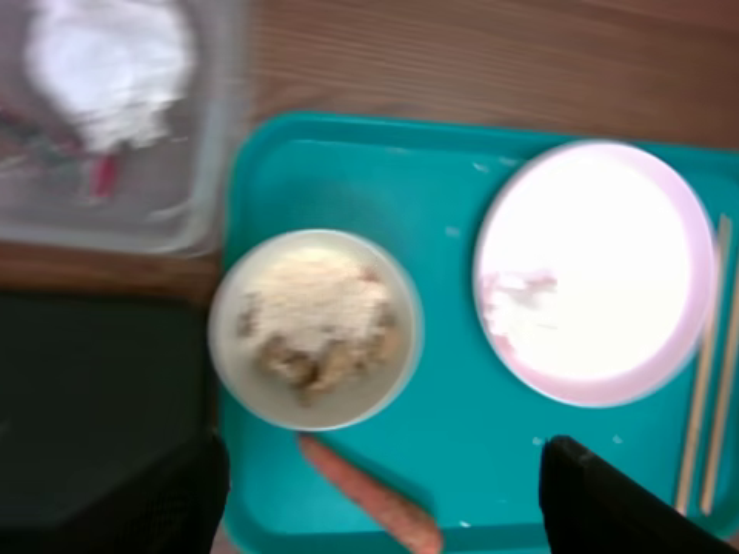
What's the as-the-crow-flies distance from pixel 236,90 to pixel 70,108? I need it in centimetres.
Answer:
~9.5 cm
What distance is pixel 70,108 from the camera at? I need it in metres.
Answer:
Its depth is about 0.279 m.
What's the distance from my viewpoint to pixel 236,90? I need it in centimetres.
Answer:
About 32.4 cm.
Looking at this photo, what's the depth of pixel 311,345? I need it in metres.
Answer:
Somewhere near 0.316 m.
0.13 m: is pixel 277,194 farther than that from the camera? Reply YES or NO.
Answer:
YES
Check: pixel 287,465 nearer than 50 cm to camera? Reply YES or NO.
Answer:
YES
